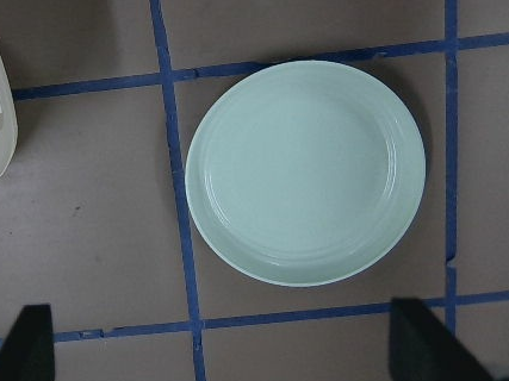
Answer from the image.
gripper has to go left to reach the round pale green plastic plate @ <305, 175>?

No.

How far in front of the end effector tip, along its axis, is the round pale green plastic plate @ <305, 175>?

Estimated 0.320 metres.

